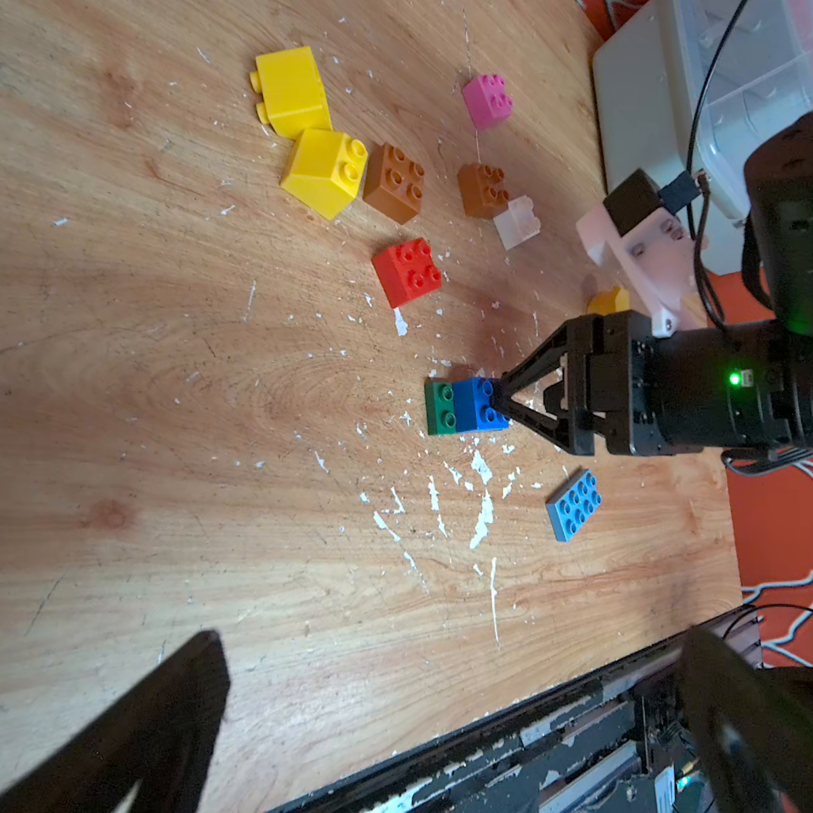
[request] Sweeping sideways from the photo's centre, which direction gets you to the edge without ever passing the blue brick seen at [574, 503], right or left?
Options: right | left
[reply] left
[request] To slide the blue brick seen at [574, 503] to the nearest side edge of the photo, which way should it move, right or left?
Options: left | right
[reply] right
